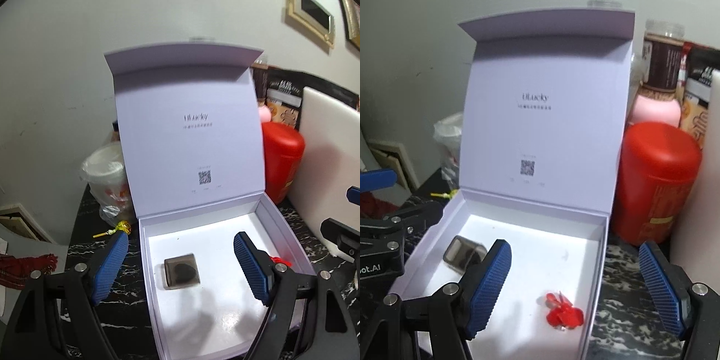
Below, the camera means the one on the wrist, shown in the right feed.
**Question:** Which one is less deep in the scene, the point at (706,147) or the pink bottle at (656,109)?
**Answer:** the point at (706,147)

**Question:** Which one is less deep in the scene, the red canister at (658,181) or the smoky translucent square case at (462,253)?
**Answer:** the red canister

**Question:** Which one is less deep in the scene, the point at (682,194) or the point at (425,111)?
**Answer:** the point at (682,194)

